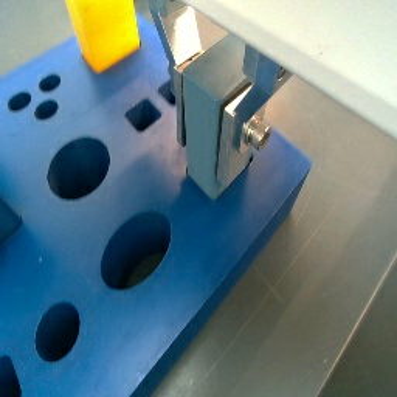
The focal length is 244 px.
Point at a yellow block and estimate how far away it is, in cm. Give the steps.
Location: (103, 31)
Edge pixels: (78, 38), (135, 19)
Span in pixels = sqrt((135 - 78)^2 + (38 - 19)^2) = 60 px
True span: about 5.2 cm
Depth = focal length * true span / span in pixels = 244 * 5.2 / 60 = 21.1 cm
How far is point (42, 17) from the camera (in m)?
0.345
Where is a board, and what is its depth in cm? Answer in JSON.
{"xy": [186, 295], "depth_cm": 13.5}
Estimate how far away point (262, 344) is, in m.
0.170
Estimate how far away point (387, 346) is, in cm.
16.9
